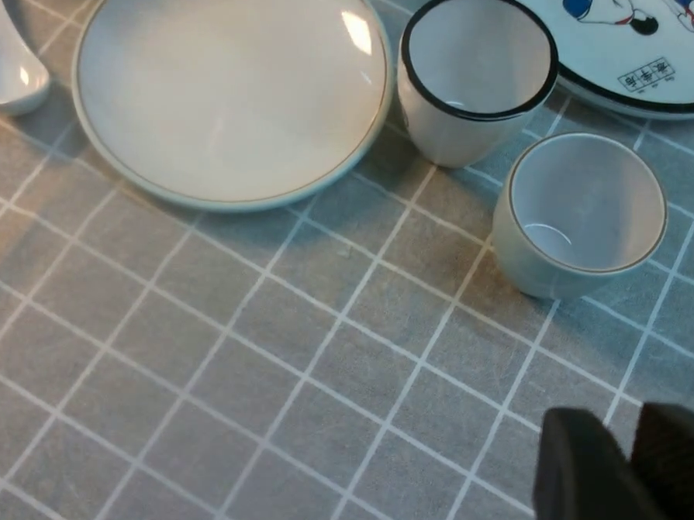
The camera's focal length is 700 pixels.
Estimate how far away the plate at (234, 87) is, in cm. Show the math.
Real size: about 17.5 cm
Edges: (74, 97), (390, 97)
Apparent size = 390 - 74 = 316 px
Depth = focal length * real size / apparent size = 700 * 17.5 / 316 = 38.8 cm
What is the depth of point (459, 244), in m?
0.393
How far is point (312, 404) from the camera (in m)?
0.360
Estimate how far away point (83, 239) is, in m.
0.383
